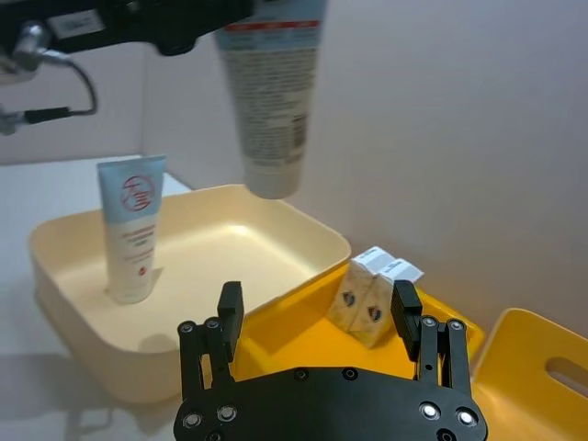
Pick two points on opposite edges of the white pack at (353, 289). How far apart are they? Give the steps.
Physical size ~ 11.4 cm
Endpoints: (332, 322), (380, 248)
Size in pixels = sqrt((380 - 332)**2 + (322 - 248)**2) = 88 px
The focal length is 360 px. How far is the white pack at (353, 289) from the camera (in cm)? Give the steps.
Distance from the camera = focal length * physical size / size in pixels = 360 * 11.4 / 88 = 46.6 cm
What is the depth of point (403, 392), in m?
0.112
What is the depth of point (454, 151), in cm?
41.0
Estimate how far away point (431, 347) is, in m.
0.138
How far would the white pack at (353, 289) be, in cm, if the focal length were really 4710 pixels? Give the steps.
Distance from the camera = focal length * physical size / size in pixels = 4710 * 11.4 / 88 = 610.2 cm
